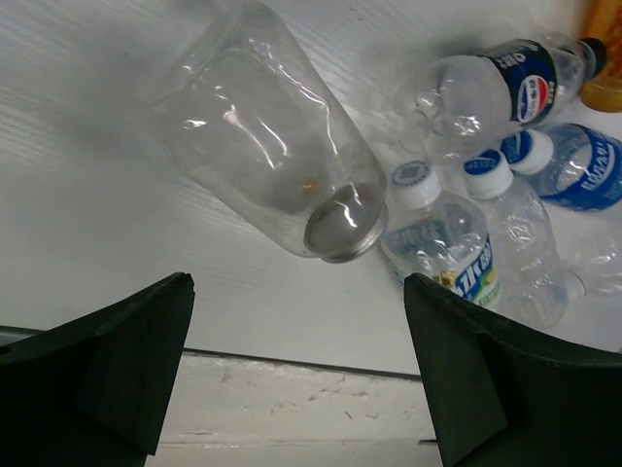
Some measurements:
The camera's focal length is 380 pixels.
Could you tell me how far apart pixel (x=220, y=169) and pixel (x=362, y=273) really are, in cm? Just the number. 14.6
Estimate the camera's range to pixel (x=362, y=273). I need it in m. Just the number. 0.308
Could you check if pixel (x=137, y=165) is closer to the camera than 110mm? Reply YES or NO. NO.
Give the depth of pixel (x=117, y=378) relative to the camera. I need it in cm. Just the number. 9.4
